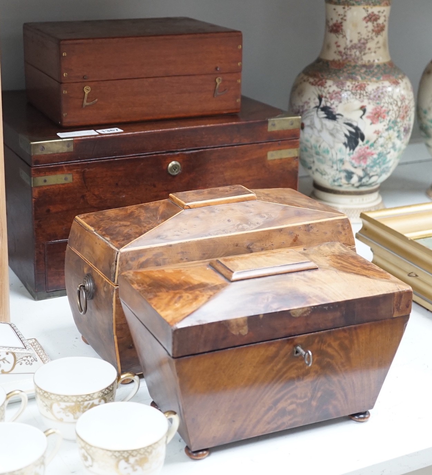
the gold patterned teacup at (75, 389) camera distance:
1.087 meters.
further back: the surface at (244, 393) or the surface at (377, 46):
The surface at (377, 46).
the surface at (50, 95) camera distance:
1.433 meters.
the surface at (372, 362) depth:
1.076 meters.
